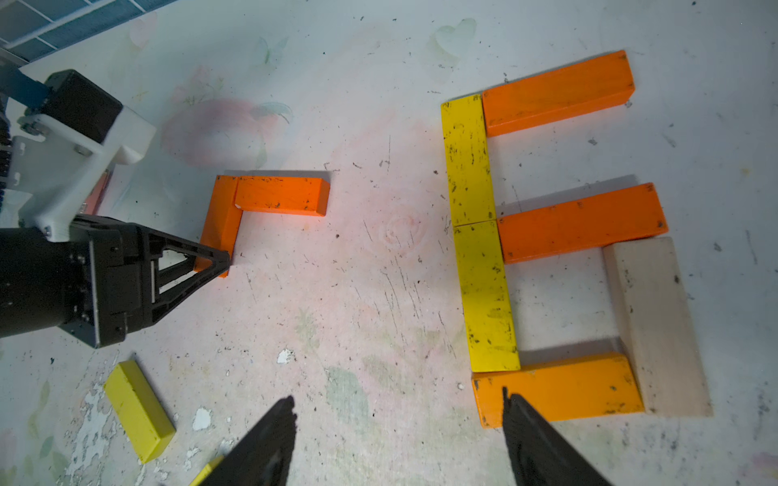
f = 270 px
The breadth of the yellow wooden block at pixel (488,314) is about 3 cm.
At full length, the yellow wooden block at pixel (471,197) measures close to 9 cm.
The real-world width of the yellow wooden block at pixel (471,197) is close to 3 cm.
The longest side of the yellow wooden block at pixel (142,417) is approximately 9 cm.
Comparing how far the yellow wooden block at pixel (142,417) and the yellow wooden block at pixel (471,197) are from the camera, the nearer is the yellow wooden block at pixel (471,197).
